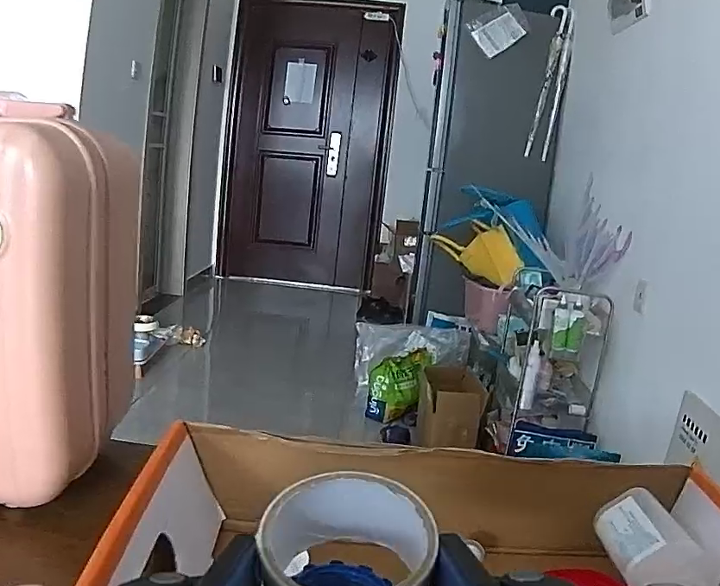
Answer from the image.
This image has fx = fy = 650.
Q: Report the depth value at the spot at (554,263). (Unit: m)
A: Roughly 2.15 m.
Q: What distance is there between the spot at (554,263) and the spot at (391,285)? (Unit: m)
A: Roughly 2.12 m in a straight line.
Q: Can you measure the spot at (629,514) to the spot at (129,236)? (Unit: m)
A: Approximately 0.36 m.
